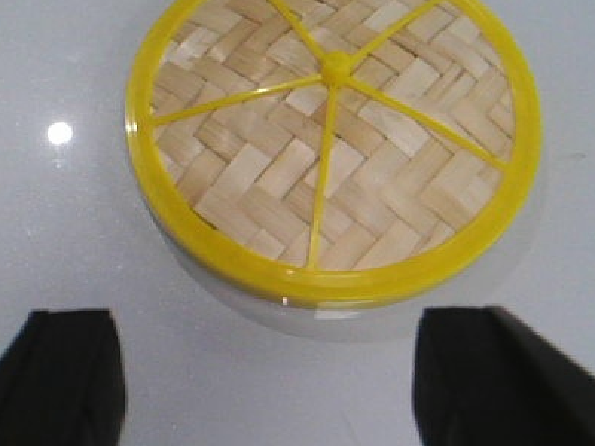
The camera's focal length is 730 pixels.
- Quick one: the point at [67, 390] or the point at [214, 367], which is farther out from the camera?
- the point at [214, 367]
- Which is further off, the point at [567, 20] or the point at [484, 171]?
- the point at [567, 20]
- What distance separates the point at [554, 412] from the camera?
- 0.088 metres
- What's the 3D distance the point at [214, 367] to the point at [484, 171]?
- 0.163 metres
- Depth of the point at [505, 86] from the viewer?
- 0.395 metres
